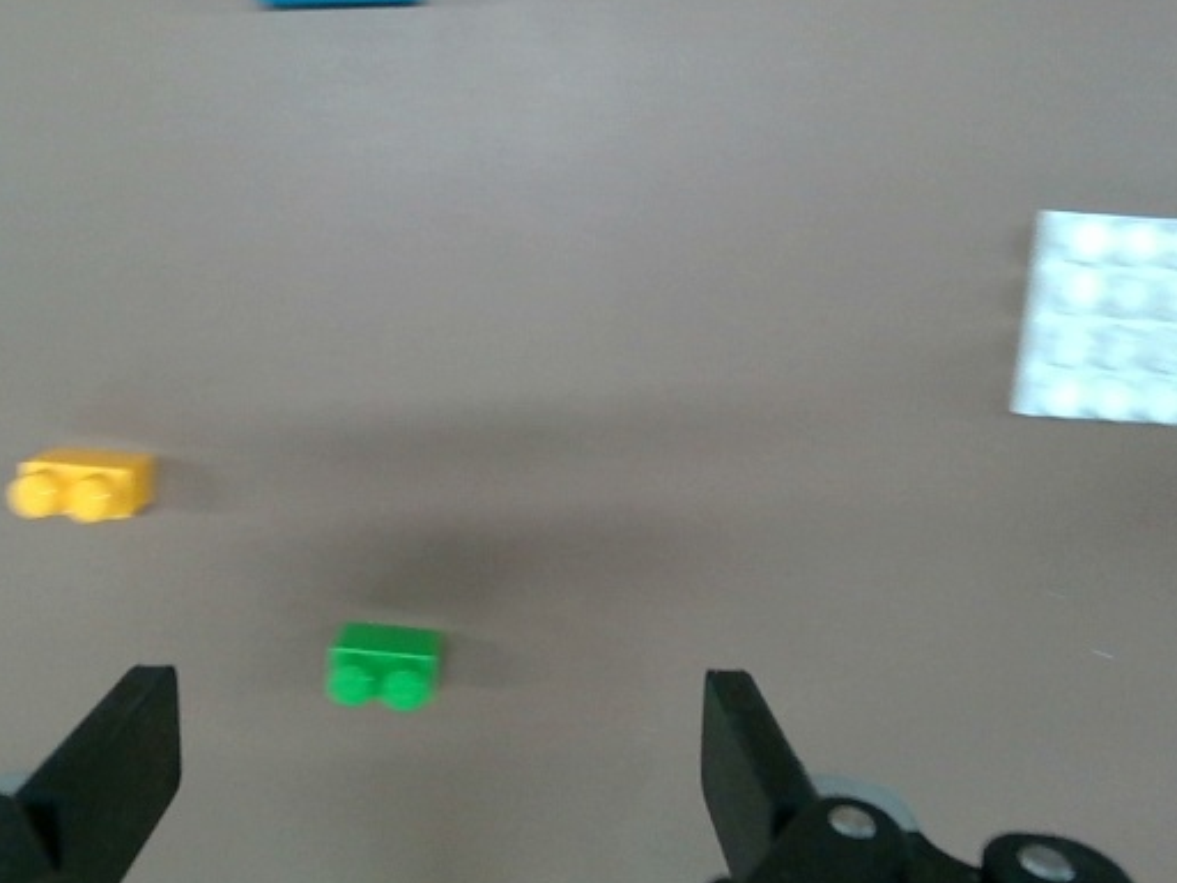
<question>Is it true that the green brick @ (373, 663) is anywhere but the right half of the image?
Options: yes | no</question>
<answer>yes</answer>
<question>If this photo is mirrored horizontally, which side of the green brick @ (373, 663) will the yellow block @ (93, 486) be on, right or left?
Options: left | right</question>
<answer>right</answer>
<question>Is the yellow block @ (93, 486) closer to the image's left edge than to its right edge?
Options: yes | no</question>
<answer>yes</answer>
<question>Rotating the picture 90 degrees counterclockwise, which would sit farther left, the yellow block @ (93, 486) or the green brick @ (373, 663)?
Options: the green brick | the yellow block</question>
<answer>the yellow block</answer>
